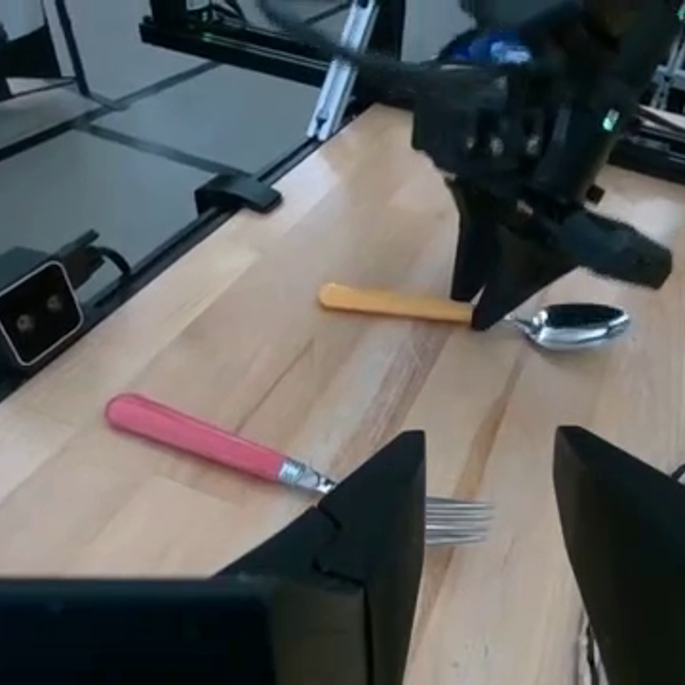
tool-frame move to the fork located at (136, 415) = Left 15.3cm; down 7.9cm; forward 17.1cm
